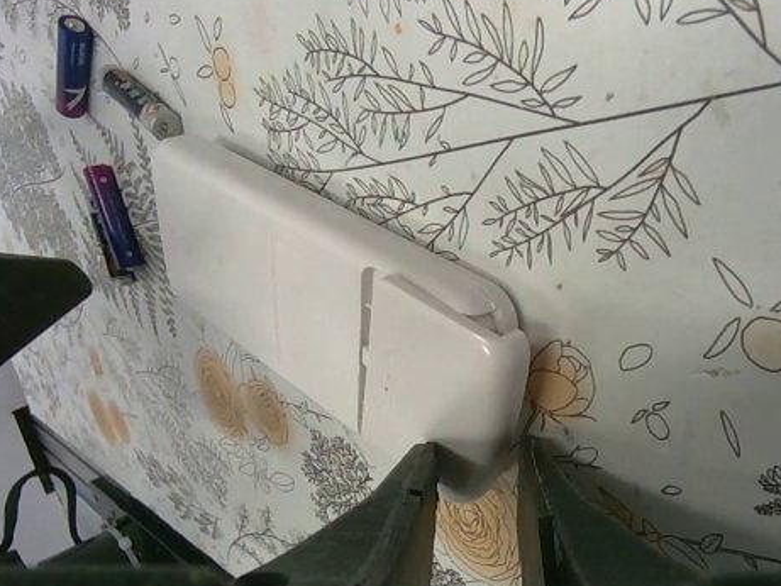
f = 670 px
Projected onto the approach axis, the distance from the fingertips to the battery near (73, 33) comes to 0.167 meters.
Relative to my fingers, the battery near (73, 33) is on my left.
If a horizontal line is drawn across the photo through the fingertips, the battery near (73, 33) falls above it.
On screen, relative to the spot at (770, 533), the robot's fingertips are higher.
